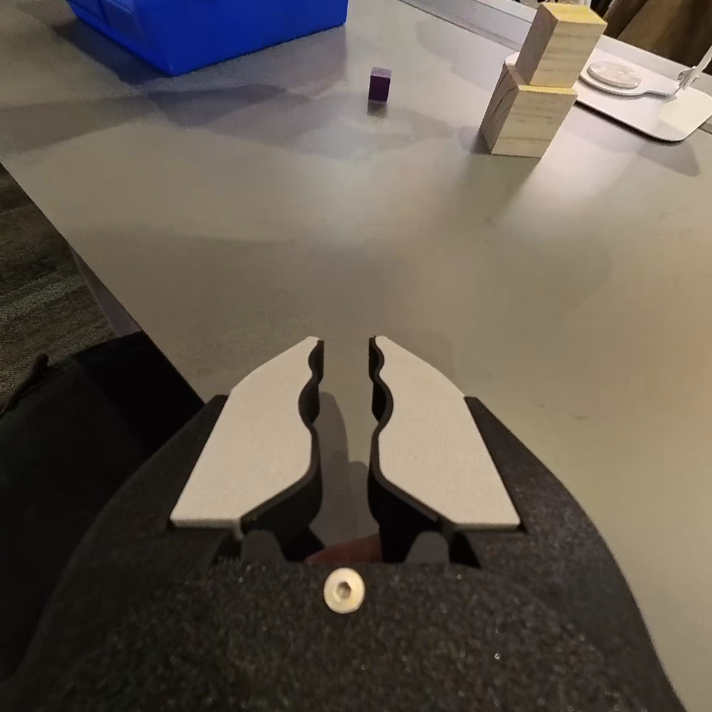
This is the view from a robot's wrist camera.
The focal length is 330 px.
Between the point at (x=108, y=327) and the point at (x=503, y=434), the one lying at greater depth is the point at (x=108, y=327).
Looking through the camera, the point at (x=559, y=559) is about 57 millimetres away.
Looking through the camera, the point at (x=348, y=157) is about 293 millimetres away.
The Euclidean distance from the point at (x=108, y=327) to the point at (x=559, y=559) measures 1256 millimetres.
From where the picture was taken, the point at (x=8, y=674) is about 186 millimetres away.
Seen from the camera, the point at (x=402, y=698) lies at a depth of 39 millimetres.
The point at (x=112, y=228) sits 223 millimetres from the camera.
